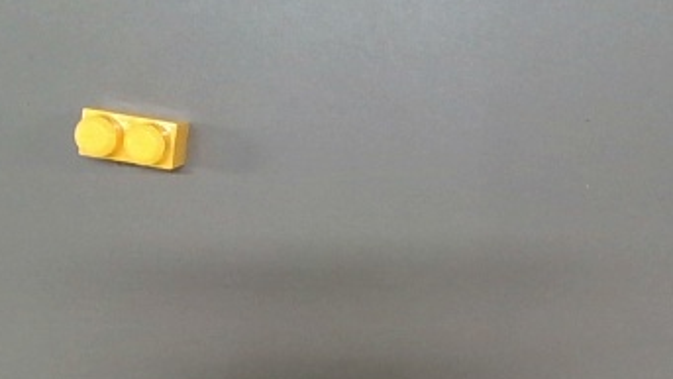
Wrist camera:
Not the length, the width: how wide is the yellow block in mm? Tell me briefly. Around 31 millimetres across.
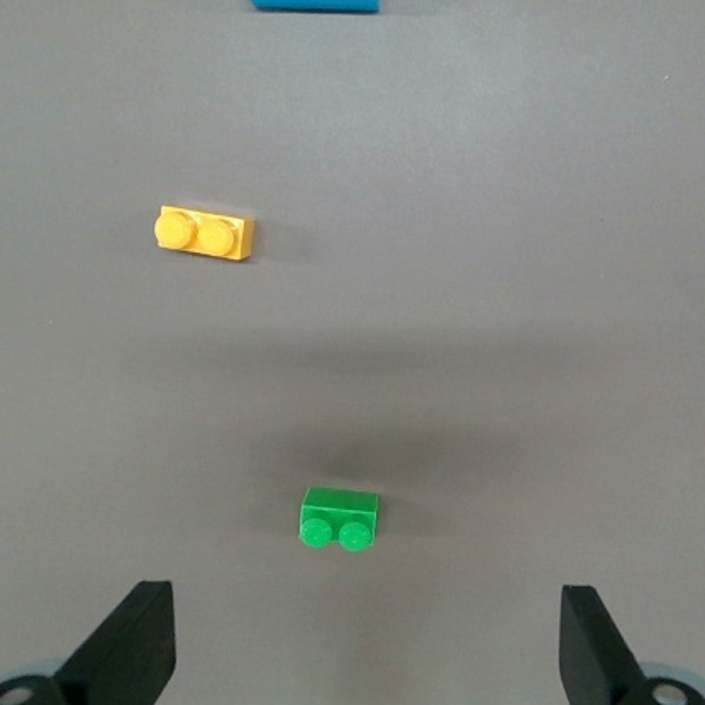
Not the length, the width: how wide is the green brick in mm? Tell me briefly. Around 42 millimetres across.
